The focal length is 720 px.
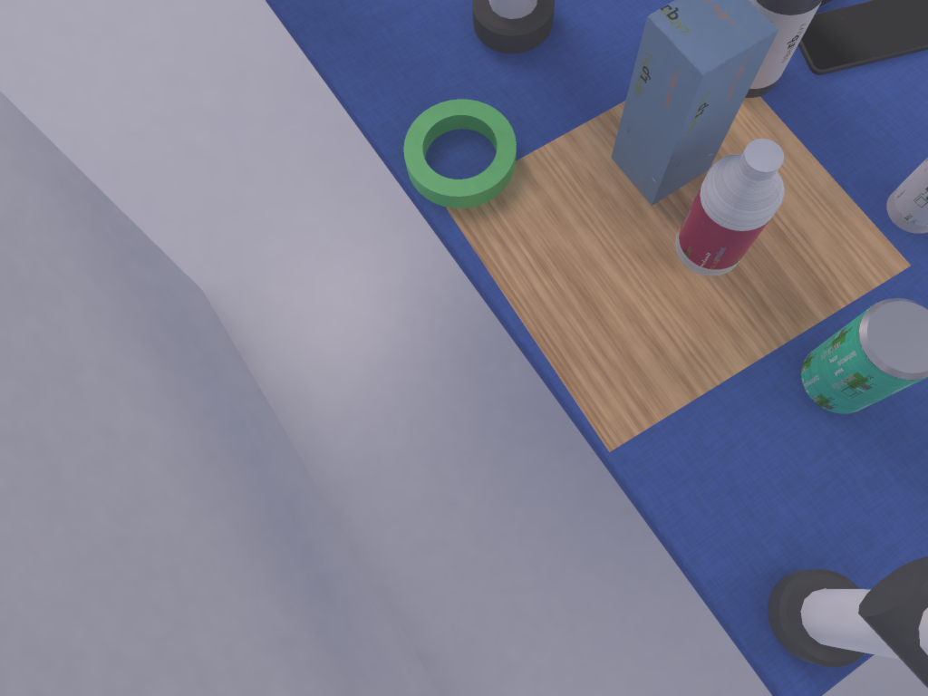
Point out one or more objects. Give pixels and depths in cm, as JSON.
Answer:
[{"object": "can", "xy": [869, 357], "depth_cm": 54.8}]

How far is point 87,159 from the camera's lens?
1.79 meters

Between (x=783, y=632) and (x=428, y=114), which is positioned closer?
(x=783, y=632)

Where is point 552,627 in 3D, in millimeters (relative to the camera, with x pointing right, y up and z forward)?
(171, -541, 1398)

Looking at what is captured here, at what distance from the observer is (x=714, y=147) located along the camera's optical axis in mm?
689

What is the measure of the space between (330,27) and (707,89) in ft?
1.49

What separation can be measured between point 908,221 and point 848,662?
41.0 cm

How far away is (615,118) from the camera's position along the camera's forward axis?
762 mm

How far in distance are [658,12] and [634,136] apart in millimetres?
135

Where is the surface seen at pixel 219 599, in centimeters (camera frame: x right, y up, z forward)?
(-21.1, -21.7, 62.3)

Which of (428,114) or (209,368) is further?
(209,368)

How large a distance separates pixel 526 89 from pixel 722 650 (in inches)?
44.15

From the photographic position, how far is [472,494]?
1.49m

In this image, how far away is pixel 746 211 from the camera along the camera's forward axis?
0.59 m

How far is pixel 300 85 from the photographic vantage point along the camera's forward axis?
5.984 ft

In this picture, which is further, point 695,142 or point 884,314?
point 695,142

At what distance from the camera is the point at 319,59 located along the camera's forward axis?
80.6 cm

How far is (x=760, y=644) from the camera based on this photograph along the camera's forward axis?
1.962 feet
